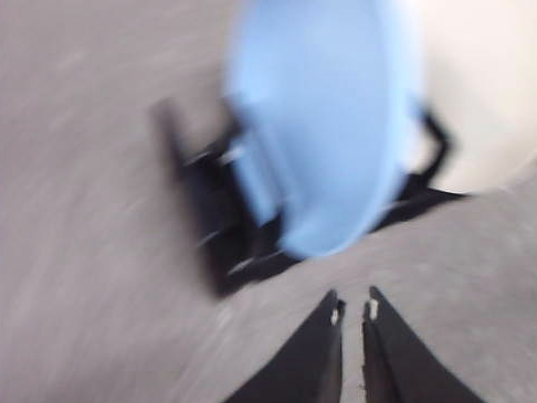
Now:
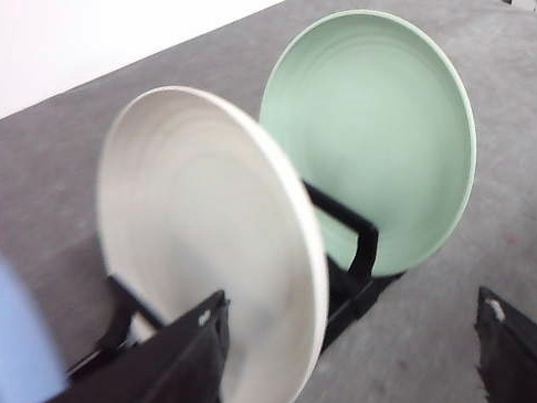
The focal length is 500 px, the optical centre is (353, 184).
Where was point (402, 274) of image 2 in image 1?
out of view
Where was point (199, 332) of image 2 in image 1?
on the gripper
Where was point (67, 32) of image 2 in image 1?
out of view
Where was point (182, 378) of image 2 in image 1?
on the gripper
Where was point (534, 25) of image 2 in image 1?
out of view
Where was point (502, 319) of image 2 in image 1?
on the gripper
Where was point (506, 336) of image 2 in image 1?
on the gripper
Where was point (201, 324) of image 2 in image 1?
on the gripper
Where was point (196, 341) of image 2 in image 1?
on the gripper
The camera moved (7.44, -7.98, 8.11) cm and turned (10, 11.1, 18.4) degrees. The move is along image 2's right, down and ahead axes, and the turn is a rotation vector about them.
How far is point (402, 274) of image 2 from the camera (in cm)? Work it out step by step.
In image 1: out of view, so can't triangulate
Depth ≈ 42.7 cm
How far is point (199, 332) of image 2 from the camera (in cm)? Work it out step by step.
In image 1: it moves with the camera, so can't triangulate
Depth ≈ 10.2 cm
